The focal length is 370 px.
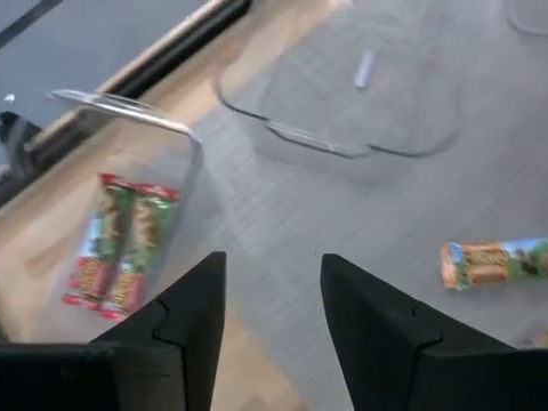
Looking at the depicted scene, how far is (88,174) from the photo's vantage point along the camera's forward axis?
0.377 m

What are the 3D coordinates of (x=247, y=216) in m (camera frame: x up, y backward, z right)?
(-0.010, -0.350, -0.026)

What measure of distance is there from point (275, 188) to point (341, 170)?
6.4cm

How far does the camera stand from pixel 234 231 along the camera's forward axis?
1.140 ft

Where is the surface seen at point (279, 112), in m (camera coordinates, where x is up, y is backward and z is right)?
(0.093, -0.373, 0.004)

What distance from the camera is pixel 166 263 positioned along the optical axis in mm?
344

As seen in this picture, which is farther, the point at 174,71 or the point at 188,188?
the point at 174,71

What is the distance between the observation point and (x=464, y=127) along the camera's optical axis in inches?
13.90

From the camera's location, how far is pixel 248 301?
1.085 feet

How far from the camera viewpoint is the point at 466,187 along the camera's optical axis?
339mm

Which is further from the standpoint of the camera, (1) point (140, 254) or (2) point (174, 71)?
(2) point (174, 71)

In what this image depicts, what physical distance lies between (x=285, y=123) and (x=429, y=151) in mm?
136

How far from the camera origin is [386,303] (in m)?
0.076

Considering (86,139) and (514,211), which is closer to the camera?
(514,211)

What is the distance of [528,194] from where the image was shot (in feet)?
1.093

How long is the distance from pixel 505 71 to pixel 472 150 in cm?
8.7

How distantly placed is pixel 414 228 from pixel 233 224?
16.3cm

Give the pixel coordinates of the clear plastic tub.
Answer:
(105, 206)
